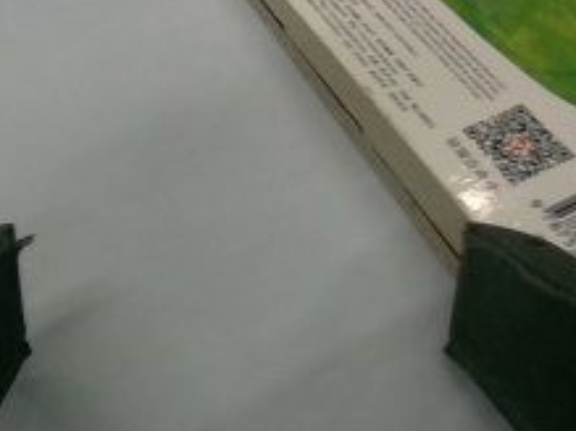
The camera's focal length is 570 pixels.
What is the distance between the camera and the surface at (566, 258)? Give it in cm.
Depth: 8.3 cm.
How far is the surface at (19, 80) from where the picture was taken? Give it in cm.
Roughly 13.2 cm from the viewpoint.
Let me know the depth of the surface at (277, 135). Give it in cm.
I'd estimate 13.2 cm.
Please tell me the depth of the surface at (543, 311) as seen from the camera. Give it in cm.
About 7.8 cm.
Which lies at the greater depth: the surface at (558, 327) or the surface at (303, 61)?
My answer is the surface at (303, 61).
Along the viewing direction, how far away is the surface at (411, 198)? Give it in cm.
The depth is 12.4 cm.
